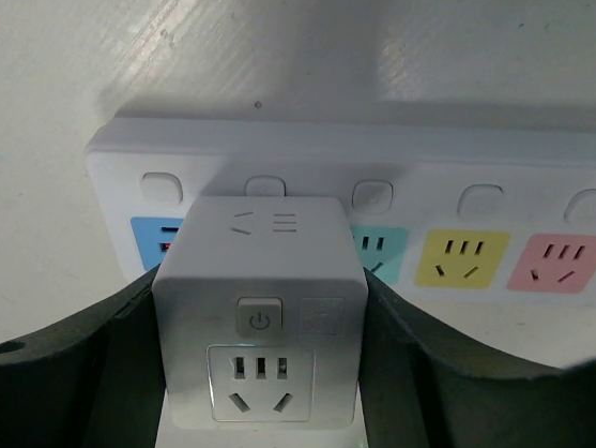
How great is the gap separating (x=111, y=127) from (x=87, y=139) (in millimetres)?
26

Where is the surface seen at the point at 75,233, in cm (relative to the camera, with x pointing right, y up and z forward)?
(-12.1, -0.5, 22.2)

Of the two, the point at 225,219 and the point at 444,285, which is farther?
the point at 444,285

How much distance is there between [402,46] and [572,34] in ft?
0.196

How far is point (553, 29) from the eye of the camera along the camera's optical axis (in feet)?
0.495

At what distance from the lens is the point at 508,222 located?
0.168 meters

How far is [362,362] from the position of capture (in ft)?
0.416

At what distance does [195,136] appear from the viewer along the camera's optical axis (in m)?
0.161

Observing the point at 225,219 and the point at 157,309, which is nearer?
the point at 157,309

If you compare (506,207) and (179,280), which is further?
(506,207)

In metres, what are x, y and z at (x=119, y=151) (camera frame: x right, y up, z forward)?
(-0.066, 0.027, 0.152)

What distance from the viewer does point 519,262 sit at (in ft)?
0.594

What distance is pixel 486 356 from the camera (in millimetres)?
74

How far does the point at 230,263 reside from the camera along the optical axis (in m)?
0.116

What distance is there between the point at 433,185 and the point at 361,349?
2.71 inches

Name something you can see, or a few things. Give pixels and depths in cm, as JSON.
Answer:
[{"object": "white cube plug", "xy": [259, 317], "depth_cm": 11.4}, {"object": "white power strip", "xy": [478, 157], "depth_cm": 15.3}]

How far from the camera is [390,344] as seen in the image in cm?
9.6

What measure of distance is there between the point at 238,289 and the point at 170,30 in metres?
0.105
